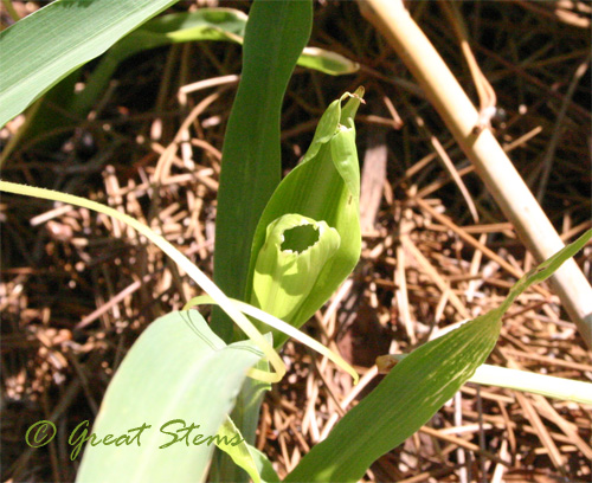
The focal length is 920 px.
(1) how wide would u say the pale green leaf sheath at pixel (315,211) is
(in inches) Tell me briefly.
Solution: Approximately 1.9 inches.
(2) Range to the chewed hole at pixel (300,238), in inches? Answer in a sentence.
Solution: It's about 18.0 inches away.
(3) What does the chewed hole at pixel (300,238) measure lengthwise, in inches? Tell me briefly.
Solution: Around 0.8 inches, longest side.
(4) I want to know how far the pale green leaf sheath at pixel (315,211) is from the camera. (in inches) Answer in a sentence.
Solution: I'd say 18.0 inches.
